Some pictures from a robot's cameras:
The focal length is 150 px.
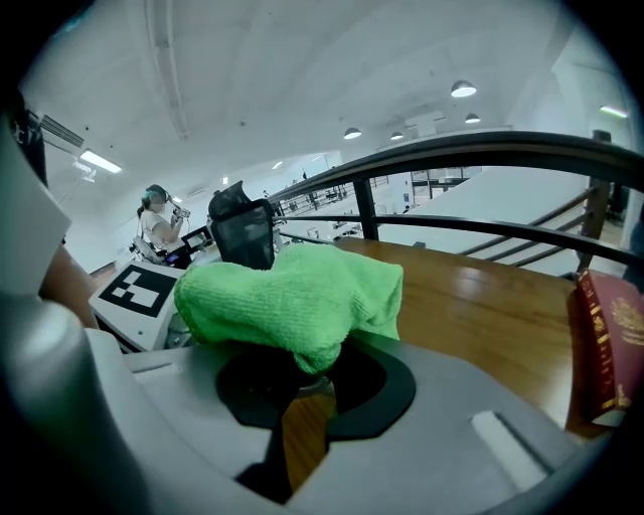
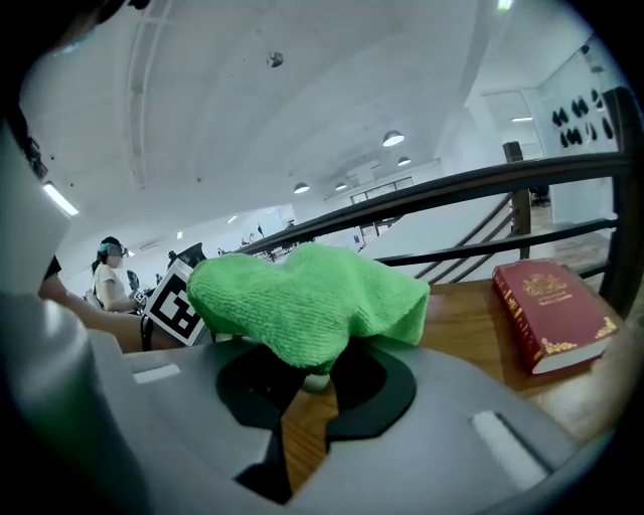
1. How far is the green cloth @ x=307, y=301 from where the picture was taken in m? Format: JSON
{"answer_m": 0.070}
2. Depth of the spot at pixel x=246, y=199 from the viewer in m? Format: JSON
{"answer_m": 4.547}
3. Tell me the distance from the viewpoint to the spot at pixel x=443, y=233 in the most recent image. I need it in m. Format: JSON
{"answer_m": 1.501}
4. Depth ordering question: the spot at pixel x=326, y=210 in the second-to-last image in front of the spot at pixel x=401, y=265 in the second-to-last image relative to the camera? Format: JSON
{"answer": false}
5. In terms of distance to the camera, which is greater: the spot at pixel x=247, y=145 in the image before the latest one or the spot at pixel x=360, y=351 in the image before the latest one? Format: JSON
{"answer": "spot at pixel x=247, y=145 in the image before the latest one"}
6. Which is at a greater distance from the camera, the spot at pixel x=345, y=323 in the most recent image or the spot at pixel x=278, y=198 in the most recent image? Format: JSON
{"answer": "spot at pixel x=278, y=198 in the most recent image"}
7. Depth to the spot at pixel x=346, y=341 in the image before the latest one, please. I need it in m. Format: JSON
{"answer_m": 0.077}
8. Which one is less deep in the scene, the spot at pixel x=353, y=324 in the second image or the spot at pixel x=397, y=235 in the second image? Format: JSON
{"answer": "spot at pixel x=353, y=324 in the second image"}
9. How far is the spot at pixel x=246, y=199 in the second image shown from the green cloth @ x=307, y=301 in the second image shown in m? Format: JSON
{"answer_m": 5.423}
